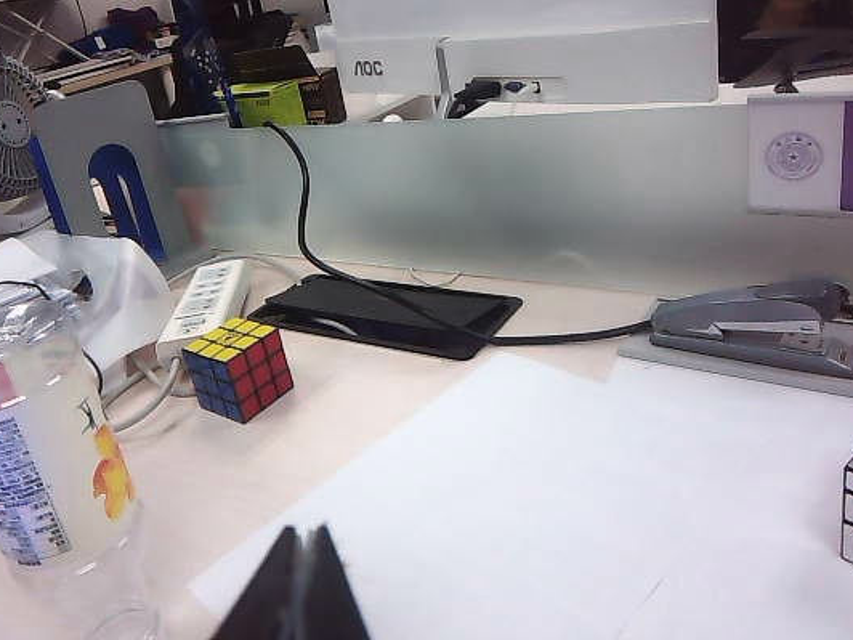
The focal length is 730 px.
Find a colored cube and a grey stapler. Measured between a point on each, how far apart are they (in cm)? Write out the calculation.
Colored cube: pixel (239, 371), depth ≈ 57.0 cm
Grey stapler: pixel (764, 326), depth ≈ 50.8 cm
Difference across the image ≈ 37.7 cm
Depth difference = 57.0 - 50.8 = 6.2 cm
Distance = sqrt(difference across the image^2 + depth difference^2) = sqrt(37.7^2 + 6.2^2) = 38.2 cm
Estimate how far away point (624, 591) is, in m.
0.371
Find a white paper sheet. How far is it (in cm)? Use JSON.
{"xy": [545, 502], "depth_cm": 43.8}
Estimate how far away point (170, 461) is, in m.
0.556
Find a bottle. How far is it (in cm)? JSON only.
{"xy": [7, 379], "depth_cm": 30.2}
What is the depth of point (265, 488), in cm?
50.3
